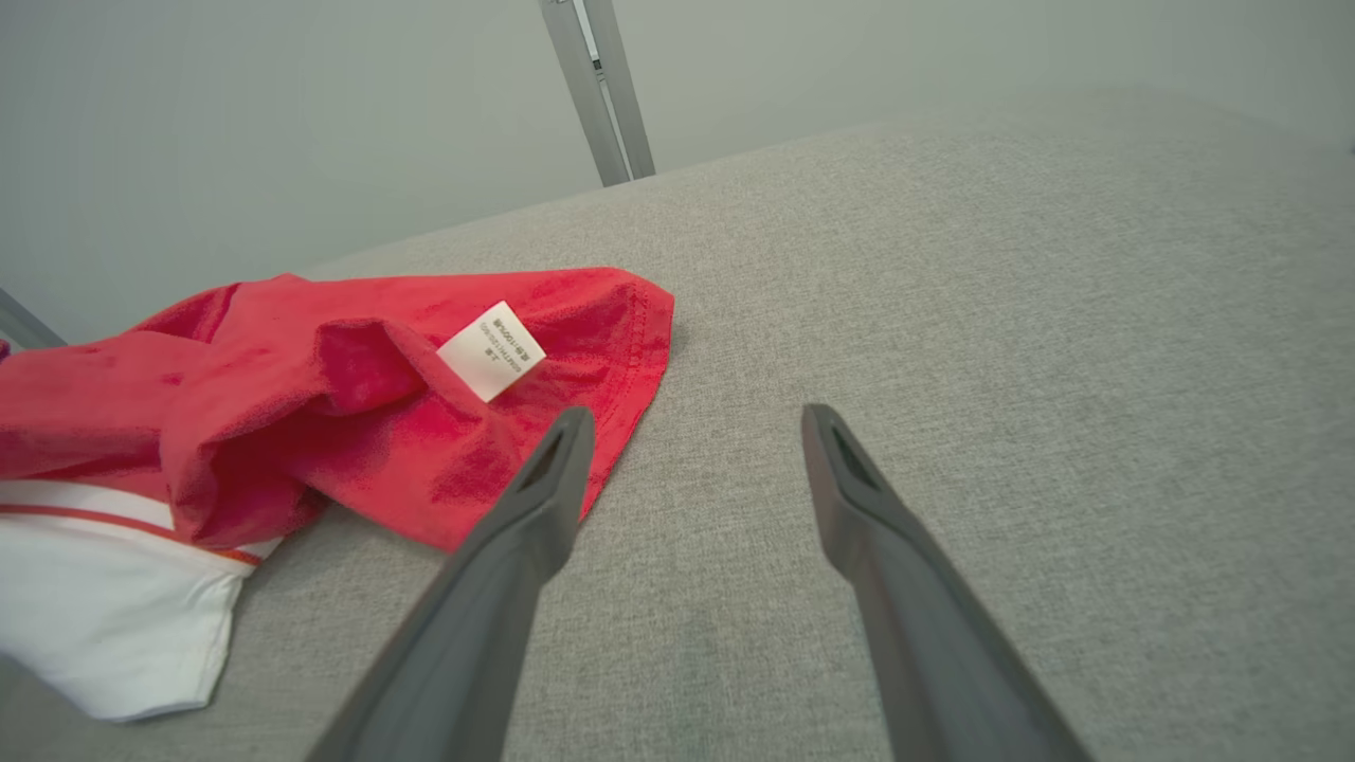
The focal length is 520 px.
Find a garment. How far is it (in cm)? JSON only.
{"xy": [275, 398], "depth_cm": 16.0}
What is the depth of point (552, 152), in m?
0.671
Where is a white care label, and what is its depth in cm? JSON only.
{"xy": [491, 352], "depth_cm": 18.8}
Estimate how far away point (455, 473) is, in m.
0.175
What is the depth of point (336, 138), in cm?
64.1
